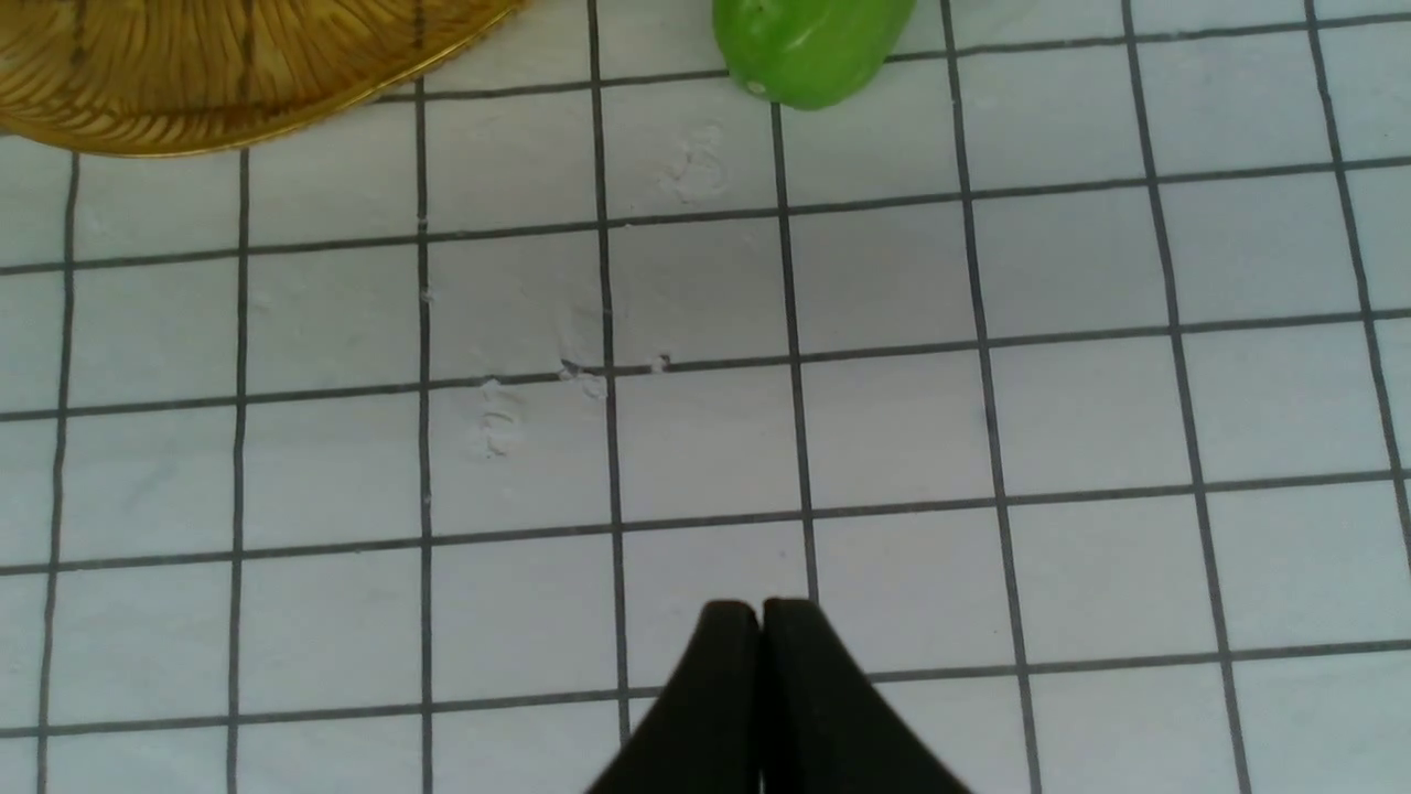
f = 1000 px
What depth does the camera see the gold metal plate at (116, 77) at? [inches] 10.9
